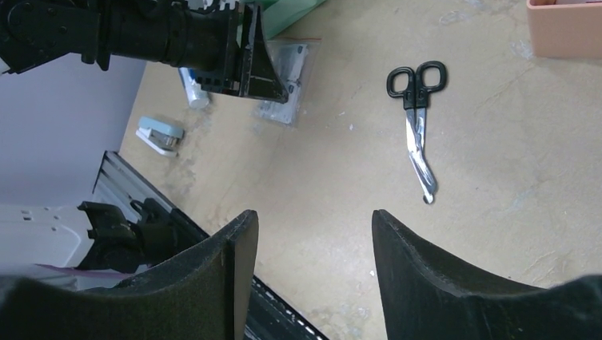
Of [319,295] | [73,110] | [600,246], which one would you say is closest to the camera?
[600,246]

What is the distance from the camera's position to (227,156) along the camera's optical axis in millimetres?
523

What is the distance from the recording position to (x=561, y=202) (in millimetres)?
275

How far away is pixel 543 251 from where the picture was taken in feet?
0.915

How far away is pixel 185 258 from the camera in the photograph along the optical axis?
0.093 metres

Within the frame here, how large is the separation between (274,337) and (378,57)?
362 millimetres

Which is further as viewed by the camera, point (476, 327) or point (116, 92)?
point (116, 92)

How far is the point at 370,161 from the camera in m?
0.384

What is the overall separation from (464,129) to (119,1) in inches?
12.87

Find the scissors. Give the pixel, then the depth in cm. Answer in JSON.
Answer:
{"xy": [414, 112], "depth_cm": 35.5}

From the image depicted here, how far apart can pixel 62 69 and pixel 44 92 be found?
49mm

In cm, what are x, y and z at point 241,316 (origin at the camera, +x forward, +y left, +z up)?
(11.4, 2.0, -4.9)

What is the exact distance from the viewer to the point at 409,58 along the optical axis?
1.208ft

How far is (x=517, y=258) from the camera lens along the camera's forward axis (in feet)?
0.949

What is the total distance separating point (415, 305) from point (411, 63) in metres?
0.333

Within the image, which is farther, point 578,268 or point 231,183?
point 231,183

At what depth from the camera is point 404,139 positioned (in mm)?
363

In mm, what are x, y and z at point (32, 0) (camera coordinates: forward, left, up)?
(261, 192, 122)

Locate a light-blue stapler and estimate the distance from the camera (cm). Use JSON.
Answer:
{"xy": [161, 137], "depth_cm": 59.3}
